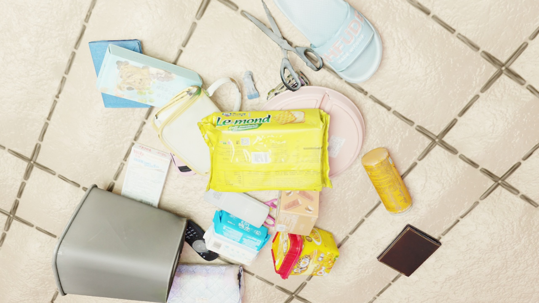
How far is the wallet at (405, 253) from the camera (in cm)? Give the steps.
Edge pixels: (426, 233), (393, 269)
Real size: about 11.6 cm
Apparent size = sqrt((426 - 393)^2 + (269 - 233)^2) = 49 px
Focal length: about 390 px
Depth = focal length * real size / apparent size = 390 * 11.6 / 49 = 92.3 cm
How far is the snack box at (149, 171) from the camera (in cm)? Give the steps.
Edge pixels: (153, 148), (137, 200)
Real size: about 12.2 cm
Apparent size = sqrt((153 - 137)^2 + (200 - 148)^2) = 54 px
Depth = focal length * real size / apparent size = 390 * 12.2 / 54 = 88.1 cm
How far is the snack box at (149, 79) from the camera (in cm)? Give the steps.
Edge pixels: (104, 55), (201, 86)
Real size: about 18.7 cm
Apparent size = sqrt((201 - 104)^2 + (86 - 55)^2) = 102 px
Depth = focal length * real size / apparent size = 390 * 18.7 / 102 = 71.5 cm
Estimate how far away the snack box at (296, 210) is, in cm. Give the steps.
Edge pixels: (277, 213), (318, 213)
Real size: about 8.7 cm
Apparent size = 318 - 277 = 41 px
Depth = focal length * real size / apparent size = 390 * 8.7 / 41 = 82.8 cm
